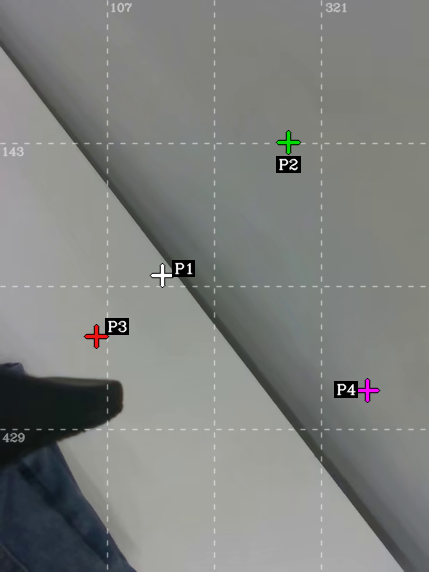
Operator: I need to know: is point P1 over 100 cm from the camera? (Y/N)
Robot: N.
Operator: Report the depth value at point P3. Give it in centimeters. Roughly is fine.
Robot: 49 cm.
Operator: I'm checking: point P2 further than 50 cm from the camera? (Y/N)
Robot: N.
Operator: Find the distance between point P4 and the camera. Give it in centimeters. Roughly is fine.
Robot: 48 cm.
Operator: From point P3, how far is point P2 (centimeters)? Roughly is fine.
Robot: 24 cm.
